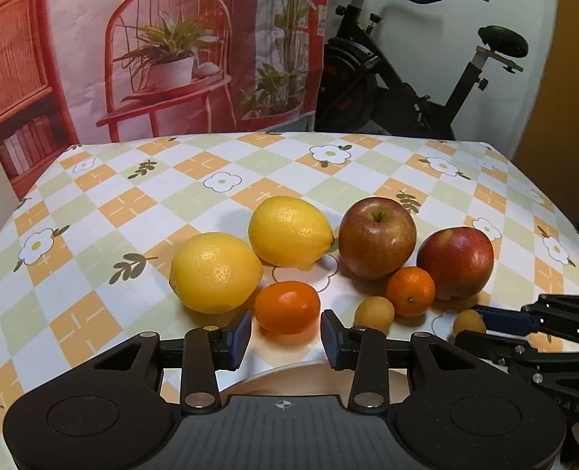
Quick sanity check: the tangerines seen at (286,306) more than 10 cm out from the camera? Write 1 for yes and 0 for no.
1

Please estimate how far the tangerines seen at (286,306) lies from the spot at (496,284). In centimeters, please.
about 22.2 cm

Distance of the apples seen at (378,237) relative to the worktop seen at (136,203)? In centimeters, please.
about 25.1 cm

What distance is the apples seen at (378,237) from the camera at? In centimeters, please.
about 19.5 cm

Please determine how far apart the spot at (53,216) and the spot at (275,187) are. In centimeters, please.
about 28.0 cm

